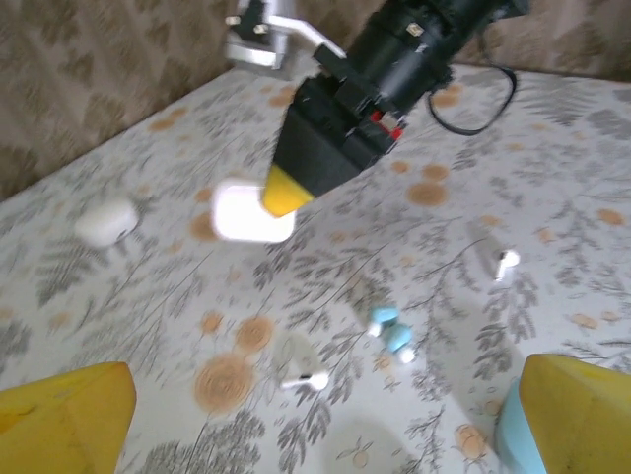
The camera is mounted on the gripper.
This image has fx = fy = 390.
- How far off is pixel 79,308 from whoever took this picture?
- 33 centimeters
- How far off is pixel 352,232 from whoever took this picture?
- 36 centimeters
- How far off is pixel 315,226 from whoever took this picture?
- 37 centimeters
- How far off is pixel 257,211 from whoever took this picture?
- 26 centimeters
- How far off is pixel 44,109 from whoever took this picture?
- 48 centimeters
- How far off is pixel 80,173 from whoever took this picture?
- 49 centimeters
